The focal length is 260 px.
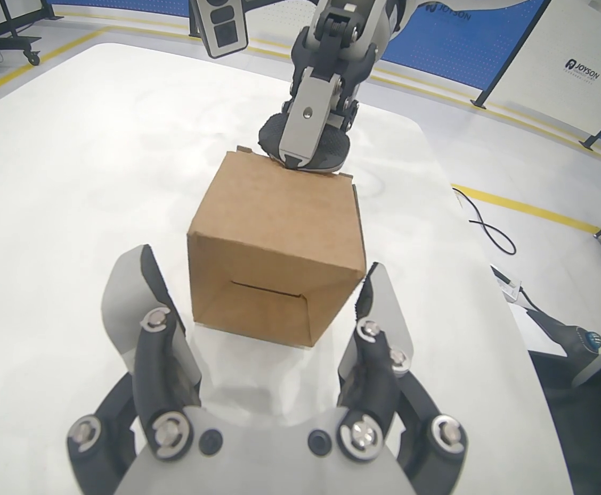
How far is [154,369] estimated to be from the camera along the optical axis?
0.07 meters

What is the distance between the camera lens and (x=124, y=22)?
7.523 feet

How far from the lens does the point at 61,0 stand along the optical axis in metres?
2.08

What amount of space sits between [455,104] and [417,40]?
27.87 inches

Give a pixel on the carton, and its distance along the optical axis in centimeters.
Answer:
(275,227), 11.7 centimeters

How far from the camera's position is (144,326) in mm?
74

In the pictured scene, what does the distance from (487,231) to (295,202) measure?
65.28 inches

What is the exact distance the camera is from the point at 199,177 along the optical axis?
0.821 ft

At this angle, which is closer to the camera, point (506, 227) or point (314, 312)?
point (314, 312)

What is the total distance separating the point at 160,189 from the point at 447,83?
3.45 metres

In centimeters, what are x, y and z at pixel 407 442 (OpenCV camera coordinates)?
(3.2, 5.7, 7.2)

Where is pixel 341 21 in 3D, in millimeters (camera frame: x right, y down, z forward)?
(23, -124, 144)

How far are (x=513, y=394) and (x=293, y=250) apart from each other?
0.699ft

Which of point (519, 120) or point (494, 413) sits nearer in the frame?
point (494, 413)

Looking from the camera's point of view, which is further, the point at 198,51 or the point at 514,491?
the point at 198,51

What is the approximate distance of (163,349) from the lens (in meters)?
0.07

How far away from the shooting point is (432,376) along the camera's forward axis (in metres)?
0.18

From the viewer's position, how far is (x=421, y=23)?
2401 mm
